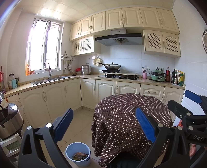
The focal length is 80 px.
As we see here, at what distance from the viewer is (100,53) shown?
1875mm

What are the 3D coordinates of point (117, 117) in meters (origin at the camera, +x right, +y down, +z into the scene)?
(0.075, 0.177, 0.418)

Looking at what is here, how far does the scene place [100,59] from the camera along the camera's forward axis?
192.8 centimetres

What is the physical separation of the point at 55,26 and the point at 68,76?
1499 mm

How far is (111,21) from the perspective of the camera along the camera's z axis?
1194 mm

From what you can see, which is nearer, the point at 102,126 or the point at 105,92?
the point at 102,126

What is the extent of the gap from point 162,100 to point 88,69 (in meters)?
1.72

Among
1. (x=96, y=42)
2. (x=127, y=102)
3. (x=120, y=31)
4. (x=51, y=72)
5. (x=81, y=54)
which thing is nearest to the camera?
(x=127, y=102)

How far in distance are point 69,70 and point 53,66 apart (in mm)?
470

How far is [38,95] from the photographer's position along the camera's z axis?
84.7 centimetres

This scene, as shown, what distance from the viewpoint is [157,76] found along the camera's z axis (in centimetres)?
106.8

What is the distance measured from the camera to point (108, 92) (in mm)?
1407

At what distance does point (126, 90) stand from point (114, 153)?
1.03 meters

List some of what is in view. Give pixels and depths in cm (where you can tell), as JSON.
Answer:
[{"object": "sink", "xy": [51, 79]}, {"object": "desk", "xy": [129, 116], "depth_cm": 42.2}, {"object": "pale blue bin", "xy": [78, 153]}, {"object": "wok", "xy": [111, 66], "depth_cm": 149.8}]

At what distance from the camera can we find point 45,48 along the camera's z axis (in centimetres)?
128.1

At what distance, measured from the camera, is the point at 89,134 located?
1.05 metres

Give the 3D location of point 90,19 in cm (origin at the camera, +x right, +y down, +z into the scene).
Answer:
(-32.6, -157.9, 137.4)

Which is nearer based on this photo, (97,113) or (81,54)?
(97,113)
